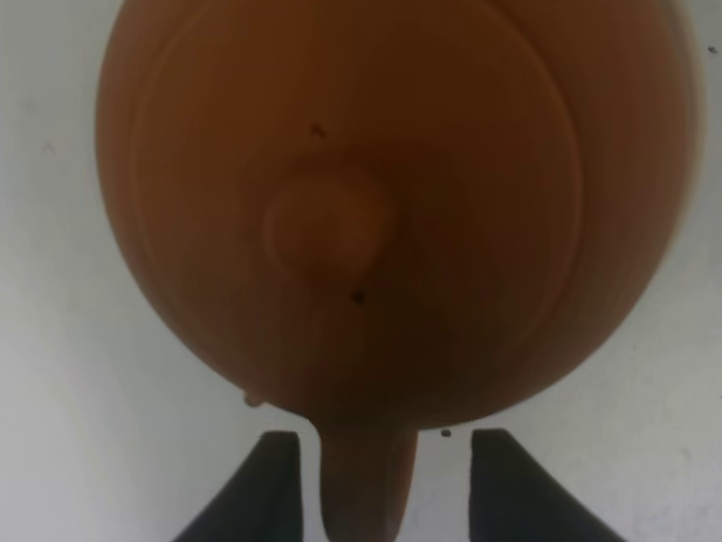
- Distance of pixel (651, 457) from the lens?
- approx. 18.0 cm
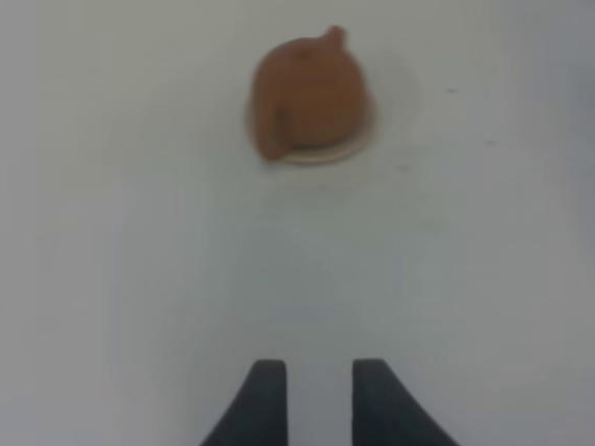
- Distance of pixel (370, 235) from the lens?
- approx. 43.1 cm
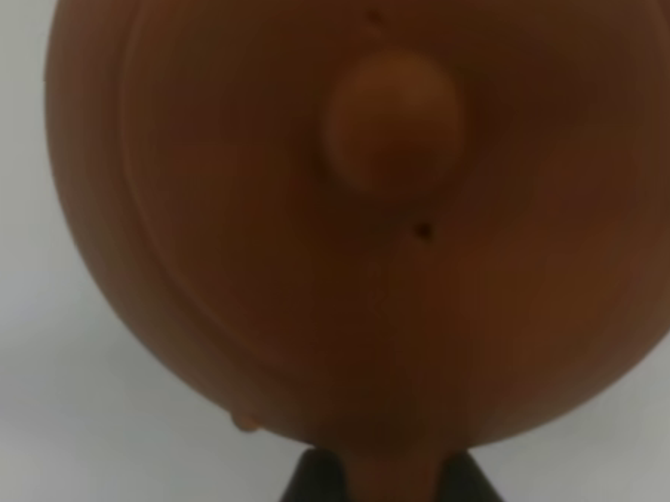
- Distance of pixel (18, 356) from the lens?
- approx. 24.8 cm
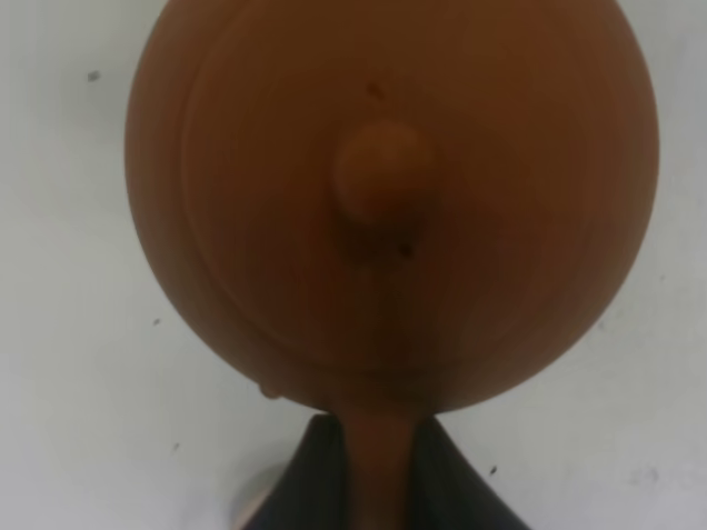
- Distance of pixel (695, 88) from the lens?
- approx. 22.0 cm
